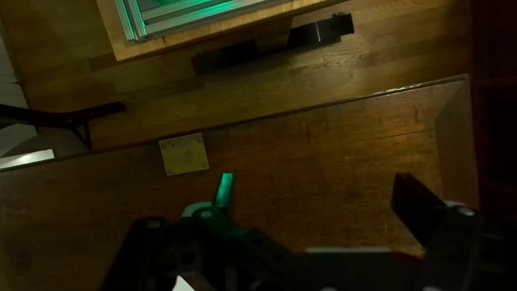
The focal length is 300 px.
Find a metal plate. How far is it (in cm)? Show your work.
Position in the image: (184, 154)
Edges: (163, 159), (205, 150)
Size in the image = sqrt((205 - 163)**2 + (159 - 150)**2) = 43 px
Real size ~ 7.9 cm
Distance from the camera = focal length * real size / size in the image = 300 * 7.9 / 43 = 55.1 cm
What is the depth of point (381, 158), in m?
0.510
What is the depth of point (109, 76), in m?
1.430
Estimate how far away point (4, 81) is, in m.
1.372
